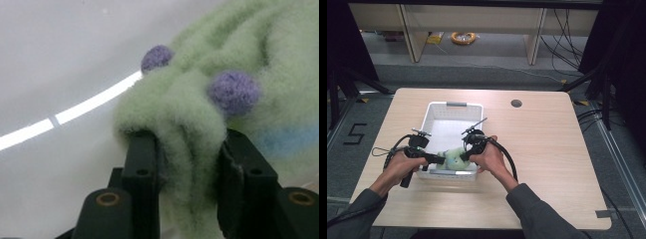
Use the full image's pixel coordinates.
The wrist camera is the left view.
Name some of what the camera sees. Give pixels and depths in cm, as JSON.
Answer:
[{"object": "plush", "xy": [254, 43], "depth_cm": 9.5}]

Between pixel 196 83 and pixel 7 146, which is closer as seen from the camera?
pixel 196 83

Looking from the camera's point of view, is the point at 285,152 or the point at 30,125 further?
the point at 30,125

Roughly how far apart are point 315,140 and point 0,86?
0.14 m

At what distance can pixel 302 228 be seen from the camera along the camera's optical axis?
0.06 metres

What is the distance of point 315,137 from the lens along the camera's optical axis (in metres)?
0.09

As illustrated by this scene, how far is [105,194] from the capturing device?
6.9 centimetres

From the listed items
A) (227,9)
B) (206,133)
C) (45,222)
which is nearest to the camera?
(206,133)

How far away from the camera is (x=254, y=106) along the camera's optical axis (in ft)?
0.29

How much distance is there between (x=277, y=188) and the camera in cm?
7.0

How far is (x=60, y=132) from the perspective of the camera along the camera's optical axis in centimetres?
14.4

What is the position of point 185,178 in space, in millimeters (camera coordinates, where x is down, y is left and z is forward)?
(18, -8, 90)

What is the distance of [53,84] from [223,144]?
0.324ft

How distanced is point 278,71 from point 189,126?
0.101 ft

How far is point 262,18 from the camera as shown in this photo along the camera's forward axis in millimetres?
99

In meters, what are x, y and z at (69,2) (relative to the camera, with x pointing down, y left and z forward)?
(-0.064, 0.049, 0.164)

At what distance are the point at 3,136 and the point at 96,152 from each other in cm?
4.3

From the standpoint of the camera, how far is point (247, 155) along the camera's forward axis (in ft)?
0.26
